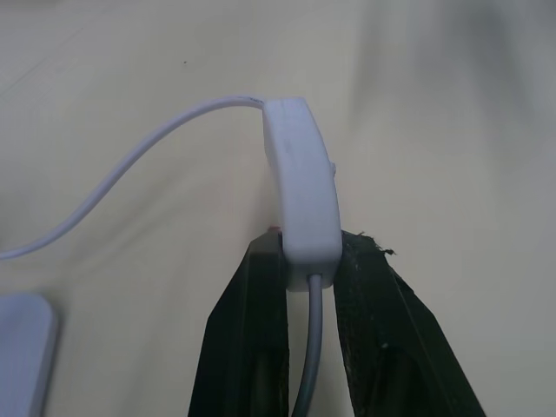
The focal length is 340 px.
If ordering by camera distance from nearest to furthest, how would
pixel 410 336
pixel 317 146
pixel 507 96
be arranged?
pixel 410 336 → pixel 317 146 → pixel 507 96

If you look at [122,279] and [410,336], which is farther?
[122,279]

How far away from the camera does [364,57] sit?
24.1 cm

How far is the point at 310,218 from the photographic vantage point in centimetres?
8.0

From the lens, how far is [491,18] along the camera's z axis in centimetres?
26.3

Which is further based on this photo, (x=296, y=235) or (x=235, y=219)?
(x=235, y=219)

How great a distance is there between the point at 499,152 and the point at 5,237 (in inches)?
10.33

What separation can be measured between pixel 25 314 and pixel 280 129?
0.14 m

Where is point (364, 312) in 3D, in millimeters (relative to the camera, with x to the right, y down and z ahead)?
(17, 20, 66)

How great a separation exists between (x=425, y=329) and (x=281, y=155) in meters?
0.05

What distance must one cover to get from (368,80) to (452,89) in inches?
2.08

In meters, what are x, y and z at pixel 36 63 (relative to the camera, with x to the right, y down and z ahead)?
(-0.192, -0.117, 0.269)

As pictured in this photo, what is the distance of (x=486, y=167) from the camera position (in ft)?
0.59

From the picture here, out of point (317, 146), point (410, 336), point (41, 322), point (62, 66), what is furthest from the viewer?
point (62, 66)

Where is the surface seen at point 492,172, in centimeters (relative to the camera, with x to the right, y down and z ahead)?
(11.2, -2.0, 17.7)

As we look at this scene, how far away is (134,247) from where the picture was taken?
16.6 cm

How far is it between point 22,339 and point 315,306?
0.13 metres

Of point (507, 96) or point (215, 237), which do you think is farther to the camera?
point (507, 96)

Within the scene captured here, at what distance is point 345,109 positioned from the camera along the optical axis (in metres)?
0.21

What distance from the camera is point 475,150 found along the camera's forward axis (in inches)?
7.35

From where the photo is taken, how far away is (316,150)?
0.09 m

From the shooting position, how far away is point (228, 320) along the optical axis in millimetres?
66
